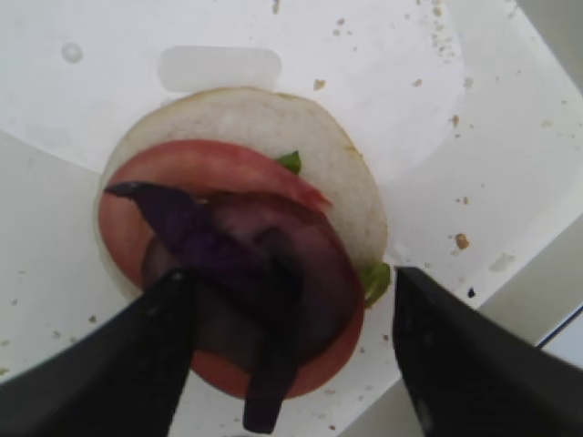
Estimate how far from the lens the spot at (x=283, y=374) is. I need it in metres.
Roughly 0.131 m from the viewpoint.
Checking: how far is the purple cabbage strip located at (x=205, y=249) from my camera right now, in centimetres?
Close to 11.7 cm.
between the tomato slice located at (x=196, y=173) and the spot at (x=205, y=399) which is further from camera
That would be the spot at (x=205, y=399).
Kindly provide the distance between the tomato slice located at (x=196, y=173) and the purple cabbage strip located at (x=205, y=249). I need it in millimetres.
It's about 24 mm.
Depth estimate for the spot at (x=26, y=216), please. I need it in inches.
I'd say 5.9 in.
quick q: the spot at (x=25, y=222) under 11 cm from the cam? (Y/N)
N
